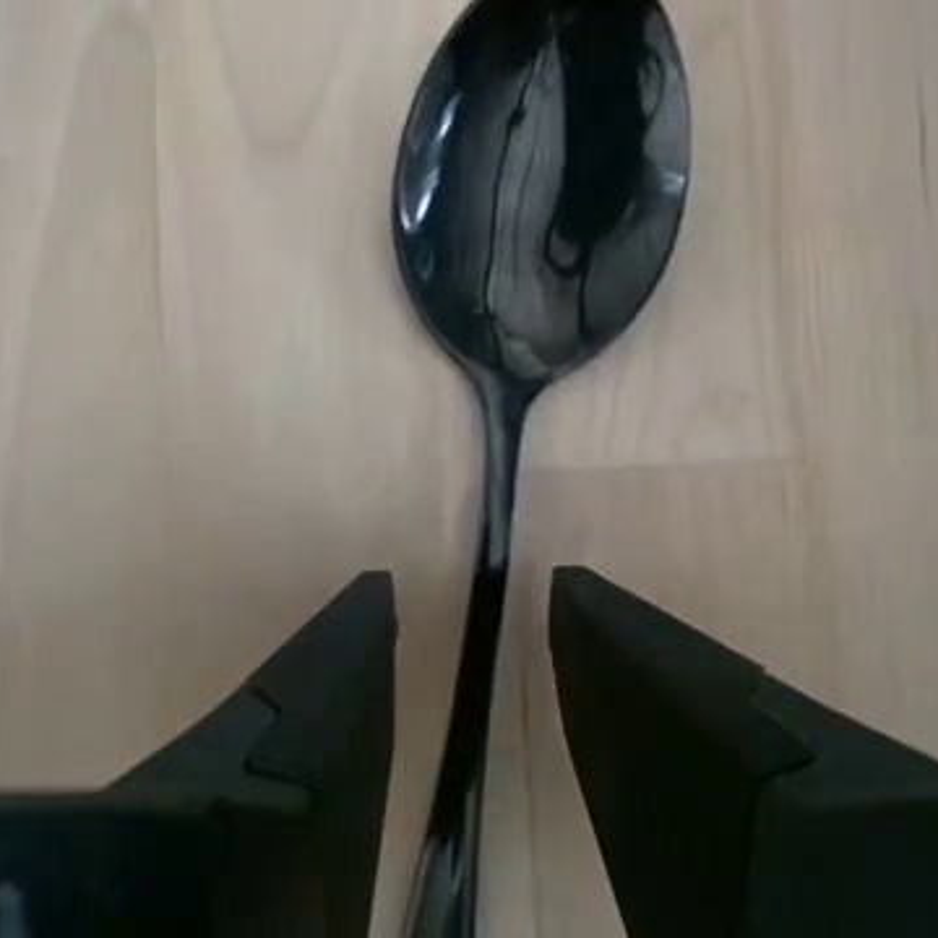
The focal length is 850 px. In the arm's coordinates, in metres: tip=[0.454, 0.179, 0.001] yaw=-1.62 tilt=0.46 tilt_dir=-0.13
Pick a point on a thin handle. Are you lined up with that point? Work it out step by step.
Thin handle: at (491, 525)
Where the gripper would land: (478, 604)
Gap right in the picture ≈ 0.001 m
Gap up in the picture ≈ 0.011 m
Picture right, in the arm's axes = (cos(yaw), sin(yaw)) = (cos(-1.62), sin(-1.62)) = (-0.049, -0.999)
Picture up, in the arm's axes = (-sin(yaw), cos(yaw)) = (0.999, -0.049)
Move = gap right × picture right + gap up × picture up = 0.001 × (-0.049, -0.999) + 0.011 × (0.999, -0.049) = (0.011, -0.002) m
New position = tip + move = (0.454, 0.179) + (0.011, -0.002) = (0.465, 0.177) m
Distance to move = √(0.011² + (-0.002)²) = 0.011 m
Lined up (within 0.02 m)? 0.011 < 0.02, so yes
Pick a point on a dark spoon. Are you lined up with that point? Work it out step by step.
Dark spoon: at (543, 157)
Where the gripper would land: (478, 604)
Gap right in the picture ≈ 0.007 m
Gap up in the picture ≈ 0.058 m
Picture right, in the arm's axes = (cos(yaw), sin(yaw)) = (cos(-1.62), sin(-1.62)) = (-0.049, -0.999)
Picture up, in the arm's axes = (-sin(yaw), cos(yaw)) = (0.999, -0.049)
Move = gap right × picture right + gap up × picture up = 0.007 × (-0.049, -0.999) + 0.058 × (0.999, -0.049) = (0.058, -0.010) m
New position = tip + move = (0.454, 0.179) + (0.058, -0.010) = (0.512, 0.169) m
Distance to move = √(0.058² + (-0.010)²) = 0.059 m
Lined up (within 0.02 m)? 0.059 ≥ 0.02, so no
